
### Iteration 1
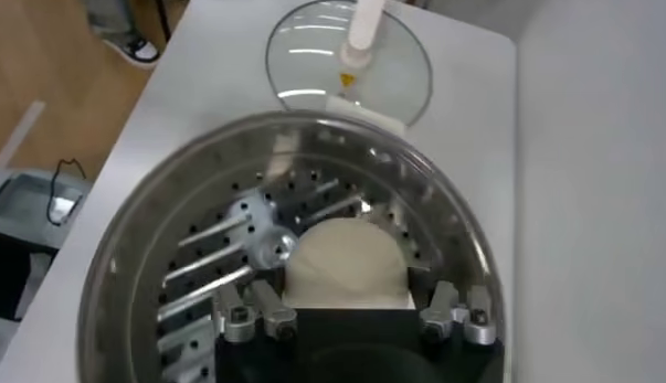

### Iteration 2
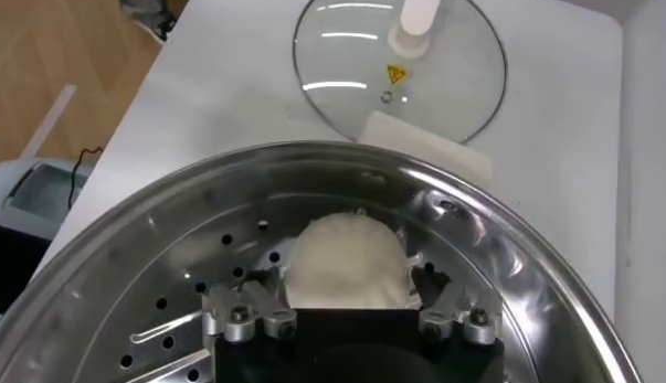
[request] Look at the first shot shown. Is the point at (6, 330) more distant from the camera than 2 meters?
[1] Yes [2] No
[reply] [2]
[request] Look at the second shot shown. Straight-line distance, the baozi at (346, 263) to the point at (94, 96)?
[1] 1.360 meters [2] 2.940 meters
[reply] [1]
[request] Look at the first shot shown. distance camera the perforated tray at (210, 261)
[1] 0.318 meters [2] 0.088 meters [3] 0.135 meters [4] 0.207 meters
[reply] [1]
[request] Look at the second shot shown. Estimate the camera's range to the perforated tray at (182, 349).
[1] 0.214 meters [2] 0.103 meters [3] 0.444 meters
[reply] [1]
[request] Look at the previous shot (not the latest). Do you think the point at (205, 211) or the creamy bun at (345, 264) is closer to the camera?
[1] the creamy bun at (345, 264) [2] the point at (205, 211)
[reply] [1]
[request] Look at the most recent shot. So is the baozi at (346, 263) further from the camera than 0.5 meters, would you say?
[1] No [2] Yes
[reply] [1]
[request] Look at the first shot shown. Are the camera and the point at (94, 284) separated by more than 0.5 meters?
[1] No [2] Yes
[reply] [1]
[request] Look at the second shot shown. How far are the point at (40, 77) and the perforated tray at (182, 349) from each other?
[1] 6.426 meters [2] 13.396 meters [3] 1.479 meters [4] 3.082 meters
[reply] [3]
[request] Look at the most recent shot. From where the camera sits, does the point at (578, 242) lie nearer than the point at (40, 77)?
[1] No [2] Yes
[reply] [2]
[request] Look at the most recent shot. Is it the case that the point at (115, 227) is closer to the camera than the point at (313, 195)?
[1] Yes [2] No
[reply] [1]
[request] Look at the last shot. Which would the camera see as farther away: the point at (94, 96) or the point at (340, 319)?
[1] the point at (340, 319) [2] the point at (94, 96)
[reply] [2]
